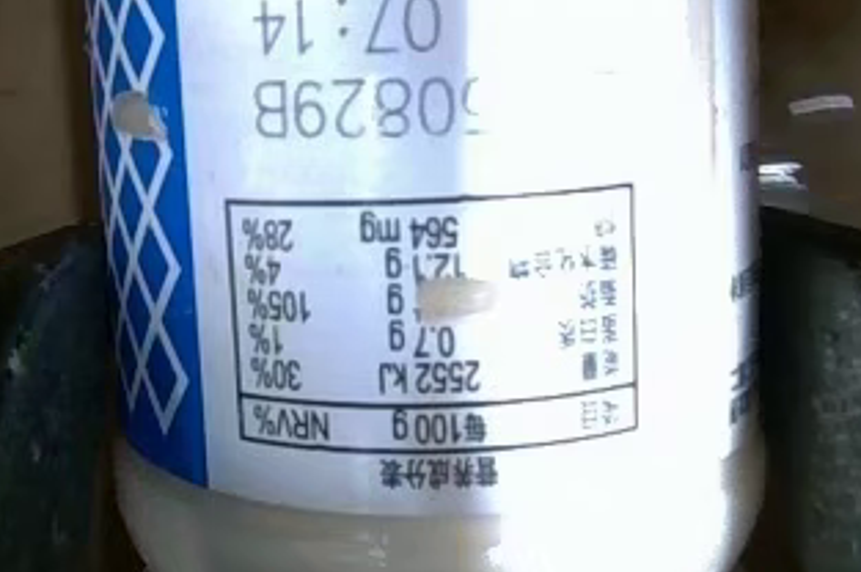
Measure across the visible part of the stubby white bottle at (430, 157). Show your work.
Real span ≈ 4.9 cm
Edge pixels: (104, 159), (750, 157)
Span in pixels = √((750 − 104)² + (159 − 157)²) = 646 px
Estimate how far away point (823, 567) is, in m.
0.080
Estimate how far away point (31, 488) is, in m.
0.075
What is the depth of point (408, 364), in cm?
7.3
